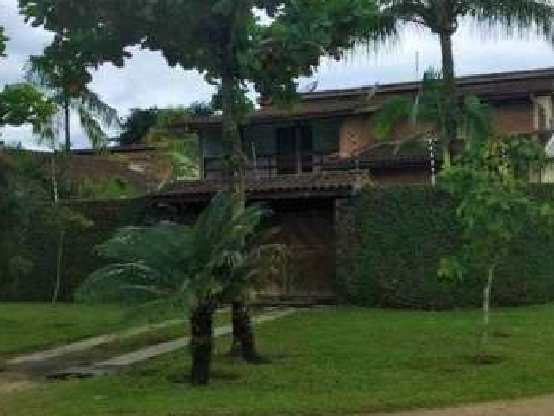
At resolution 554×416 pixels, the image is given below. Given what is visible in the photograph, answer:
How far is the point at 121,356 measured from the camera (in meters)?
11.6

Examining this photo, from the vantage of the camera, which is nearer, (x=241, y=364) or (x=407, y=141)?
(x=241, y=364)

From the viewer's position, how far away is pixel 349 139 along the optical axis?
2628 centimetres

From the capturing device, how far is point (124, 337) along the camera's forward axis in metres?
13.3

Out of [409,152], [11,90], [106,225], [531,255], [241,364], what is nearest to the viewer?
[241,364]

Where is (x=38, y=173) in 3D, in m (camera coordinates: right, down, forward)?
(-4.54, -0.66, 17.16)

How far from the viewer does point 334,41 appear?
36.9 feet

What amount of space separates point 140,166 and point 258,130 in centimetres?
1509

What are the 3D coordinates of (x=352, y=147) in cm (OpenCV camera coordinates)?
(223, -178, 2608)

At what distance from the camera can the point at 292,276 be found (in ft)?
61.7

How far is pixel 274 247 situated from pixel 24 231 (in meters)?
7.31

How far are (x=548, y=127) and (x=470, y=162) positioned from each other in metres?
16.5

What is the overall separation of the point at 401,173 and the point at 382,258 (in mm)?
8342

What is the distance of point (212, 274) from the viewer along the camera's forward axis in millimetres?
9047

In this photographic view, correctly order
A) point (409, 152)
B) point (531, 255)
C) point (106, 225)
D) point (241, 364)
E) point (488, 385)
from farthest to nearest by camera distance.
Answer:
point (409, 152), point (106, 225), point (531, 255), point (241, 364), point (488, 385)

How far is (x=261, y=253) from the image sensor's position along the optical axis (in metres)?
9.70

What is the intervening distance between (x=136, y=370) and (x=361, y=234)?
7.69 m

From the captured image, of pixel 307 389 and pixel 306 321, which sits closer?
pixel 307 389

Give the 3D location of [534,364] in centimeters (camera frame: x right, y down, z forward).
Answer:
(285, 173, 963)

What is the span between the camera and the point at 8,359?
468 inches

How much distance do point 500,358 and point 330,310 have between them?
6556 mm

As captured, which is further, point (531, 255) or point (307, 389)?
point (531, 255)

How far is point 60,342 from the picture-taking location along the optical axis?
13.3 metres
